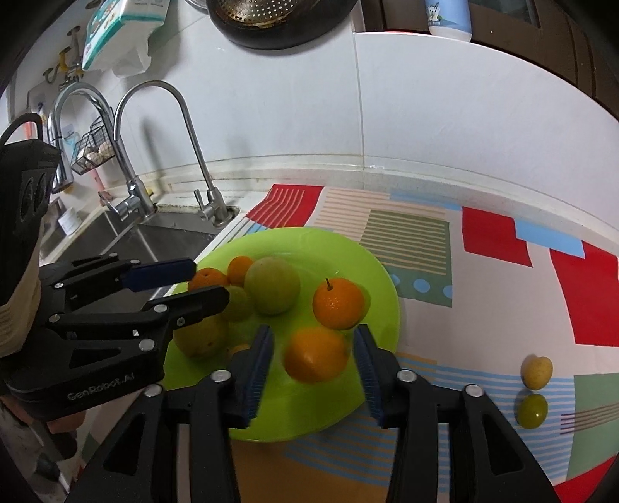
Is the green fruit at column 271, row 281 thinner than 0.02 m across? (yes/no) no
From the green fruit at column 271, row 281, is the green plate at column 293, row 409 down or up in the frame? down
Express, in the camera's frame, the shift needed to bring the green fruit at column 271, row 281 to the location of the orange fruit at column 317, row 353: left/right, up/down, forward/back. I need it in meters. right: 0.035 m, down: 0.043 m, back: 0.042 m
